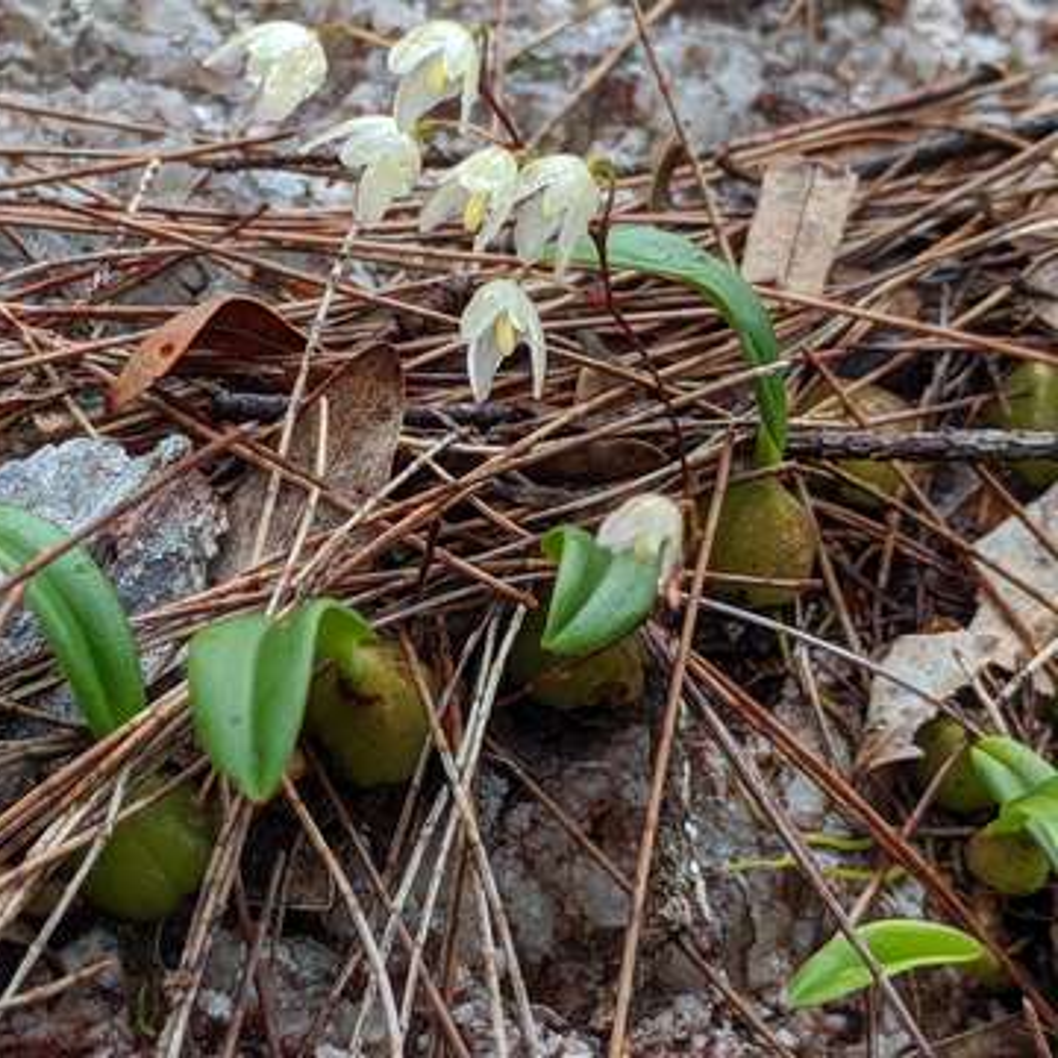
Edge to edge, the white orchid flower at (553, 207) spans 1.6 cm.
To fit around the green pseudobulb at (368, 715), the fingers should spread 1.7 cm.
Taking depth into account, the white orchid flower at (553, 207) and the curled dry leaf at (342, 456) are 5.8 cm apart.
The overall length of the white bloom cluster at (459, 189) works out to 6.5 cm.
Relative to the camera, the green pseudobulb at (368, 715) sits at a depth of 37.5 cm.
